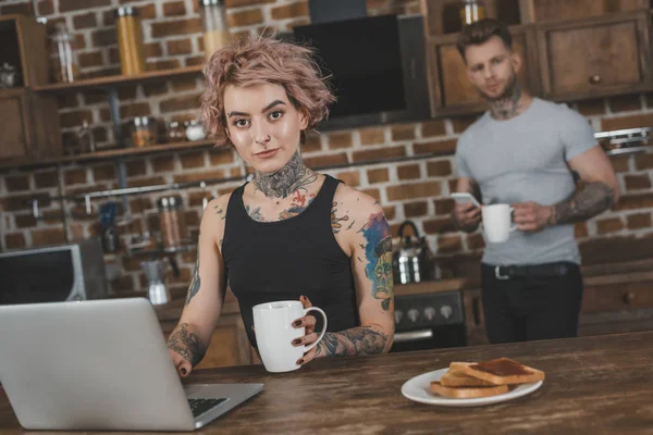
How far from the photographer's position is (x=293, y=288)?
1.72 meters

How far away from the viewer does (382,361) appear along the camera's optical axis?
142 centimetres

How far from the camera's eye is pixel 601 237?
11.2 feet

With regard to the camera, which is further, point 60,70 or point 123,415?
point 60,70

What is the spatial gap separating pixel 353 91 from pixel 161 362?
2.38 m

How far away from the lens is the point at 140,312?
1059 millimetres

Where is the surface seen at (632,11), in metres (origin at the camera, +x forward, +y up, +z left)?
(3.11, 0.80, -1.20)

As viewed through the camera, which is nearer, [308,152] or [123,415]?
[123,415]

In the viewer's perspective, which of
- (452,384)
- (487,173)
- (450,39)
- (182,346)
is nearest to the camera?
(452,384)

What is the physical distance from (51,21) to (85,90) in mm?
352

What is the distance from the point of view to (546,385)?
1.16 m

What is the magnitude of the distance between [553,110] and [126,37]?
71.9 inches

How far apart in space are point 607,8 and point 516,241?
4.28 ft

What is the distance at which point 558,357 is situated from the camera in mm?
1317

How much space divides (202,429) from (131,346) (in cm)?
16

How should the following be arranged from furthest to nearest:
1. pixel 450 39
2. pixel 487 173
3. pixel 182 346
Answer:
pixel 450 39
pixel 487 173
pixel 182 346

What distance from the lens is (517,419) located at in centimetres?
102

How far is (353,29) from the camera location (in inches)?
128

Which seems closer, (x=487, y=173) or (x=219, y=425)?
(x=219, y=425)

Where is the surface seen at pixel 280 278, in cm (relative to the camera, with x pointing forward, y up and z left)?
(172, -13, 10)

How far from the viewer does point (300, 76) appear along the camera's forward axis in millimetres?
1734

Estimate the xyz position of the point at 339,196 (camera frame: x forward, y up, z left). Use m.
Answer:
(1.75, 0.05, -0.03)

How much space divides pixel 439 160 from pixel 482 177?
0.80 meters
